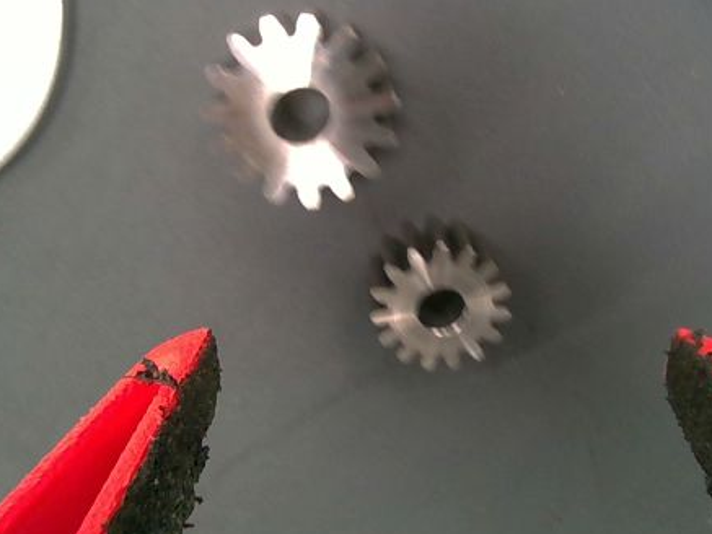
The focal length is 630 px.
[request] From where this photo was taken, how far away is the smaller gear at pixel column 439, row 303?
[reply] roughly 19.3 cm
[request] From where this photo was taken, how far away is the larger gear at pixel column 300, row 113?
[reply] roughly 16.7 cm
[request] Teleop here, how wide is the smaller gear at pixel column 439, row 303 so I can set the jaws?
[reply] roughly 3.8 cm
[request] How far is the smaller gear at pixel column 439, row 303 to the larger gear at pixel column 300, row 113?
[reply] roughly 7.3 cm
